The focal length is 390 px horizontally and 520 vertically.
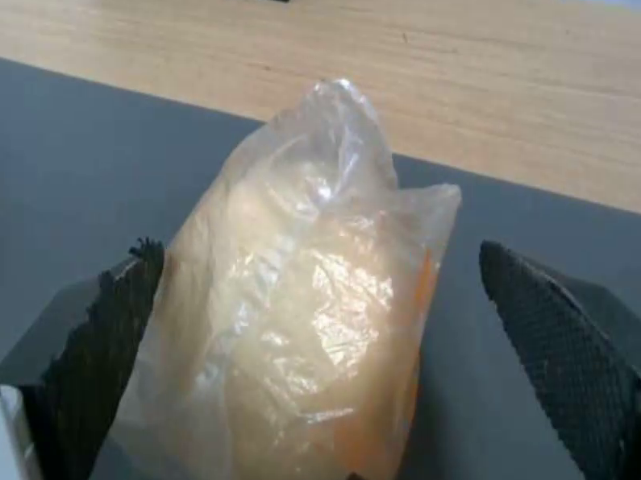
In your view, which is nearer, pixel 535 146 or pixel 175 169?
pixel 175 169

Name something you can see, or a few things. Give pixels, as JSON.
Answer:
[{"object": "knotted clear bag", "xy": [295, 320]}]

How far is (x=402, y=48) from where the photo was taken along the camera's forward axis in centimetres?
28.8

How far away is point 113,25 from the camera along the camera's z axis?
274 millimetres

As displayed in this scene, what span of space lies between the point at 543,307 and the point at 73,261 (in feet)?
0.533

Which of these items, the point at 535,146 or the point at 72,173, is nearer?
the point at 72,173

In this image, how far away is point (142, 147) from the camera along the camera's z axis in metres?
0.194

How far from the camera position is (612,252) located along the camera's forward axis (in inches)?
7.23

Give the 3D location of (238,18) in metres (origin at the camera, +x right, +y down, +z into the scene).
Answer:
(-0.063, -0.127, 0.297)

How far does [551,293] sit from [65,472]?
111 mm

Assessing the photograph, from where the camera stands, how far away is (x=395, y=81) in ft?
0.853

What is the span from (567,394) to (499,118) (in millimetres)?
180

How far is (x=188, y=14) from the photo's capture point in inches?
11.58

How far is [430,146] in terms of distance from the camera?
0.221 metres

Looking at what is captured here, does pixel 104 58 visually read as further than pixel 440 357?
Yes

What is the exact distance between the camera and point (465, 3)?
351 mm

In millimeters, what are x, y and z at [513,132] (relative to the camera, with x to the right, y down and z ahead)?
(112, -47, 236)

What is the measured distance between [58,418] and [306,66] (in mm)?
225
